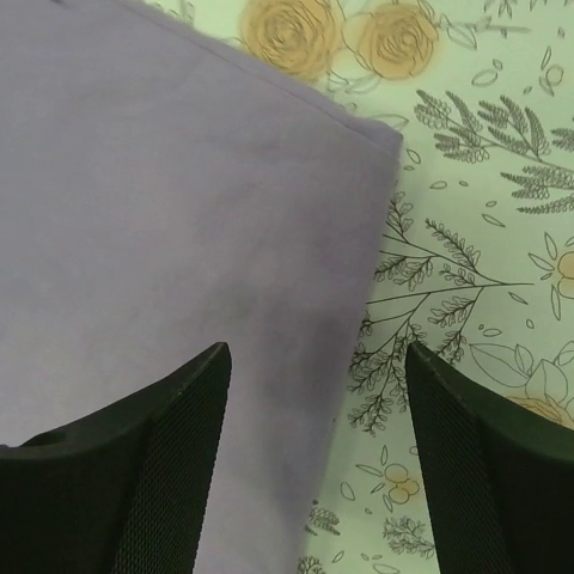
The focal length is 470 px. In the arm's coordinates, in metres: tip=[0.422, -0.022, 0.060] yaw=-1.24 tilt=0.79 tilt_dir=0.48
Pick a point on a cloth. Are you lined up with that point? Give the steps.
Cloth: pixel (151, 197)
Where the gripper would land if lowered vertically: (333, 330)
Offset right in the image ≈ -0.076 m
Offset up in the image ≈ 0.053 m
Image right, in the arm's axes = (cos(yaw), sin(yaw)) = (cos(-1.24), sin(-1.24)) = (0.325, -0.946)
Image up, in the arm's axes = (-sin(yaw), cos(yaw)) = (0.946, 0.325)
Move = offset right × image right + offset up × image up = -0.076 × (0.325, -0.946) + 0.053 × (0.946, 0.325) = (0.025, 0.089) m
Goal = tip + move = (0.422, -0.022) + (0.025, 0.089) = (0.447, 0.067) m
Length of the move = √(0.025² + 0.089²) = 0.092 m
Lined up (within 0.02 m)? 0.092 ≥ 0.02, so no
